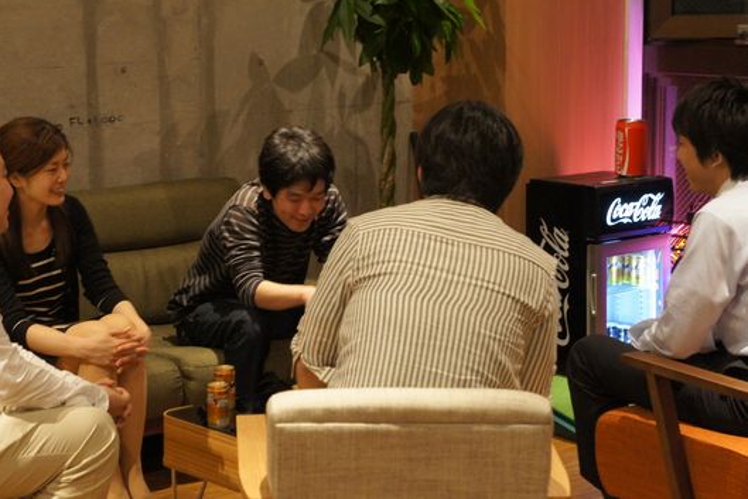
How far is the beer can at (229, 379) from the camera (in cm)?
479.3
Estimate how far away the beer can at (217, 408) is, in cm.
461.7
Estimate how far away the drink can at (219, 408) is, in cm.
461.7
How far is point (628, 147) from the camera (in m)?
6.87
